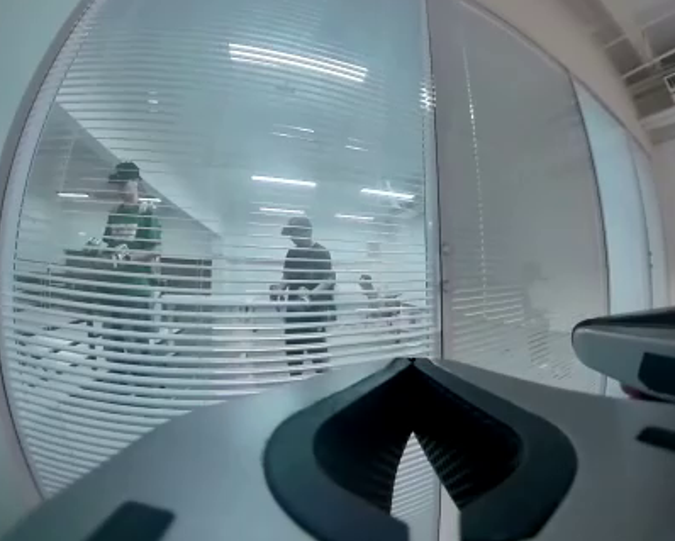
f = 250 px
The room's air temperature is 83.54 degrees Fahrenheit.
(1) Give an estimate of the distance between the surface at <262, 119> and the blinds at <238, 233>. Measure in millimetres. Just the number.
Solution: 257
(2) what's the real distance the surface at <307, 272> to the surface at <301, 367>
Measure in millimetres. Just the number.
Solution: 193
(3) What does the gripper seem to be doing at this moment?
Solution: It seems to be held up facing a window, with nothing clearly in its grasp.
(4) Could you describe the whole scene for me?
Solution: A gripper with dark, ribbed fingers is in the foreground, facing large glass panels in a pale indoor space. Slatted coverings hang across the glass, and people wearing dark caps can be seen beyond it. Bright strips of light show in the upper part of the glass.
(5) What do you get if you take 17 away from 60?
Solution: 43
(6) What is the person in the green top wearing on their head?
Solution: A dark cap
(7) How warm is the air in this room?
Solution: The air in the room is 83.54 degrees Fahrenheit.
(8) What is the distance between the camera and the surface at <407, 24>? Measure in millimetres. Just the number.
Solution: 613
